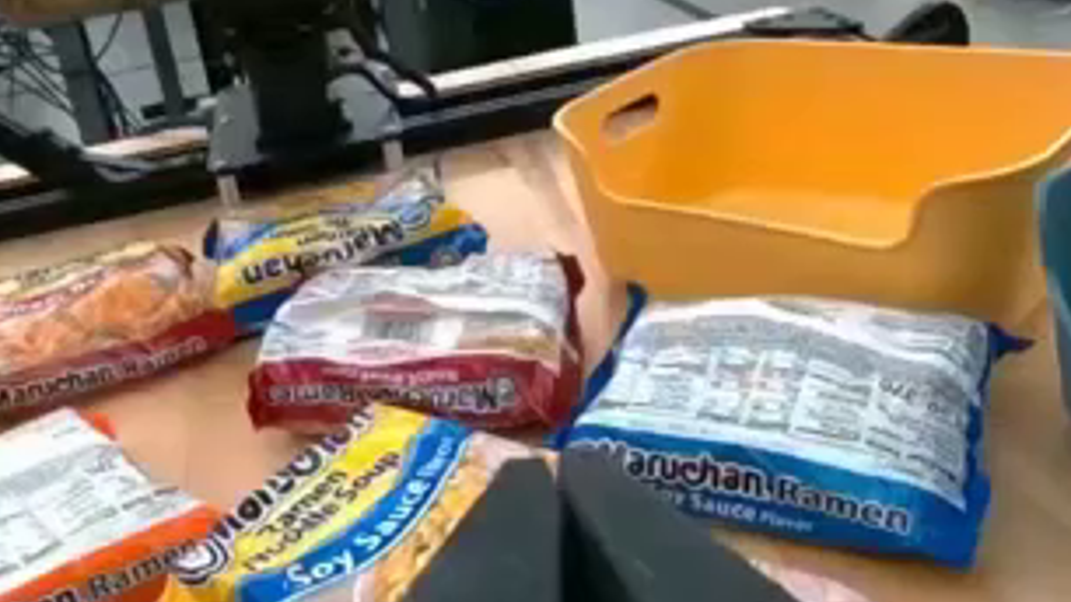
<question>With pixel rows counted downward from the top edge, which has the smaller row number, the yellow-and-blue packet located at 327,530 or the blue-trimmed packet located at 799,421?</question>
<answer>the blue-trimmed packet</answer>
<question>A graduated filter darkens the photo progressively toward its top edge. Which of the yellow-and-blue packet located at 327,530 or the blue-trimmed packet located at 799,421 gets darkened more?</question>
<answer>the blue-trimmed packet</answer>
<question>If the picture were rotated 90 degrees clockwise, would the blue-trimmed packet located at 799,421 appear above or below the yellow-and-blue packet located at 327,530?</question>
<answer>below</answer>
